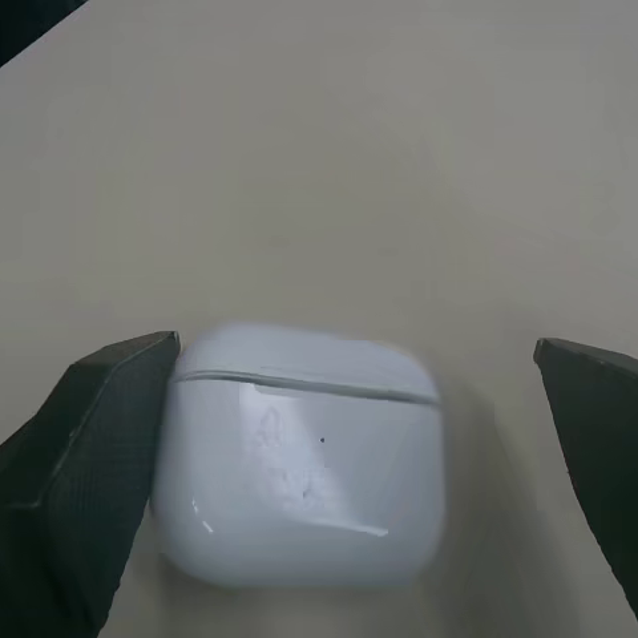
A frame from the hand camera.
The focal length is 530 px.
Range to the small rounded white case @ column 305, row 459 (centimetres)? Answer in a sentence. Looking through the camera, the small rounded white case @ column 305, row 459 is about 7.9 cm away.
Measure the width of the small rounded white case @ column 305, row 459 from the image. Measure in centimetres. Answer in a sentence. To grasp the small rounded white case @ column 305, row 459, the gripper must open about 4.5 cm.
